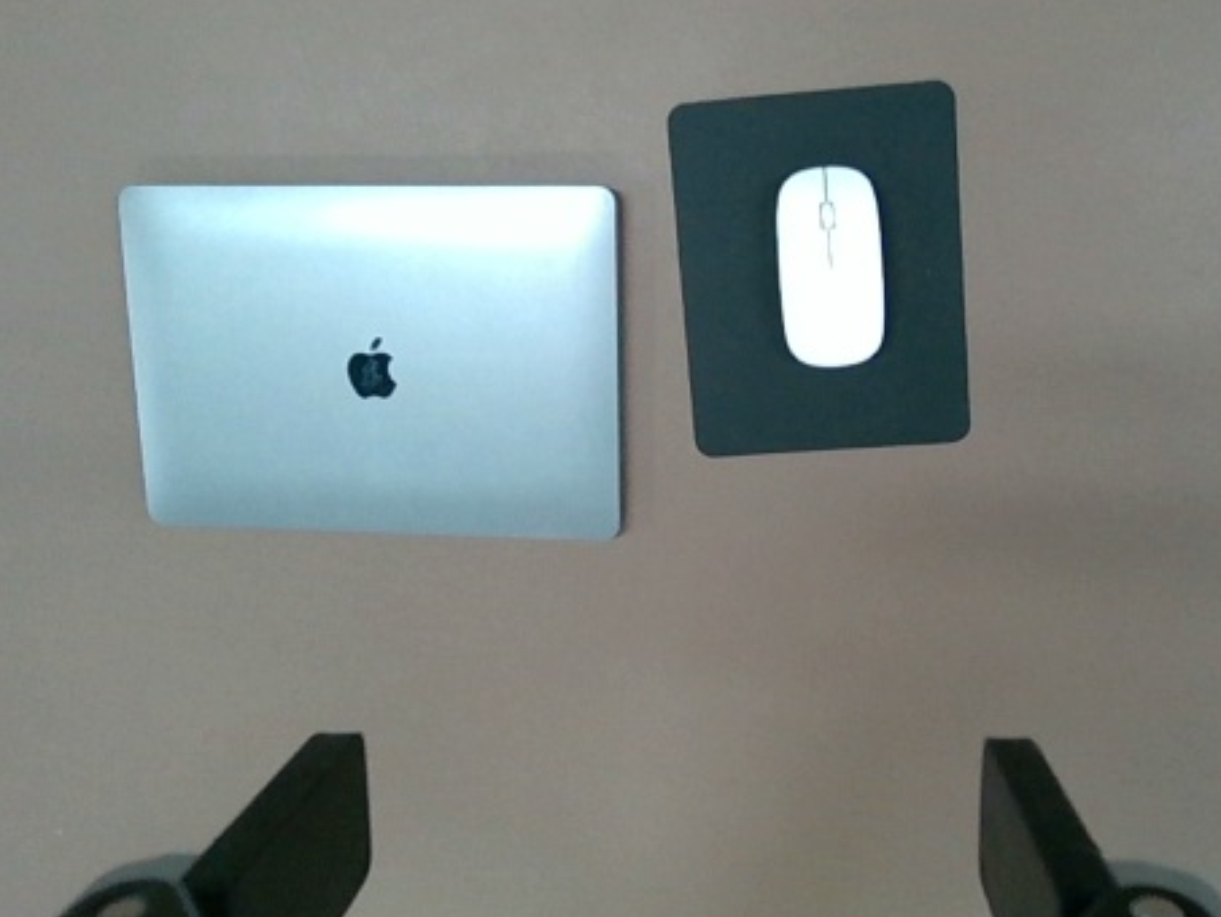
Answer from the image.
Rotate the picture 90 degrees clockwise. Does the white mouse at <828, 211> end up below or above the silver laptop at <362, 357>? below
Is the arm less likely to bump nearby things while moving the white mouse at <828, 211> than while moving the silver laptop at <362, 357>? yes
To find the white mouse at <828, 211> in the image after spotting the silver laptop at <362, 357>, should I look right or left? right
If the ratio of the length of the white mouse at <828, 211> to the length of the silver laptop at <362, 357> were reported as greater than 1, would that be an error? yes
